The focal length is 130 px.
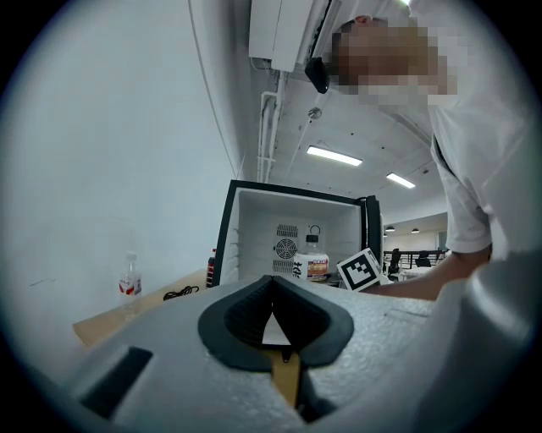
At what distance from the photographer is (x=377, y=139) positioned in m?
2.31

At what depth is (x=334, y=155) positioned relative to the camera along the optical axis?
2.26 meters

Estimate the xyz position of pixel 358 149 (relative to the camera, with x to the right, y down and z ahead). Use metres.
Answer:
(2.343, -1.767, 2.829)

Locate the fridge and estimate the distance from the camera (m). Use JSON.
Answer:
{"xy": [293, 241], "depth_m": 0.525}

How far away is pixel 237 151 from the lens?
2.06 metres

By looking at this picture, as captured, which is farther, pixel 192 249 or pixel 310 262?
pixel 192 249

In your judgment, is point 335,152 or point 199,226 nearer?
point 199,226

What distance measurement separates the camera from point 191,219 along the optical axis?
3.247 ft

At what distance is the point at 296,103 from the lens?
6.640ft

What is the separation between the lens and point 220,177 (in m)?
1.53

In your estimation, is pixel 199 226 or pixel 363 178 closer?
pixel 199 226

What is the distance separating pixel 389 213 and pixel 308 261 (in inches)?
285.07

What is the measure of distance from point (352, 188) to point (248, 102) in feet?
15.95

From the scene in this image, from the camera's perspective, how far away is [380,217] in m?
0.30

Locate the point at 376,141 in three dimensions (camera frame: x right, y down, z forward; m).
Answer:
(2.608, -1.824, 2.389)

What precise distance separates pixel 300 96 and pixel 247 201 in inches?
105.88

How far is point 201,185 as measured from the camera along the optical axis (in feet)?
3.59

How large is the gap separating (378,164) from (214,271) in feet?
15.62

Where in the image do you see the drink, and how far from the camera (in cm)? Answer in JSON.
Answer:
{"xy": [315, 263], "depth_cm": 26.0}
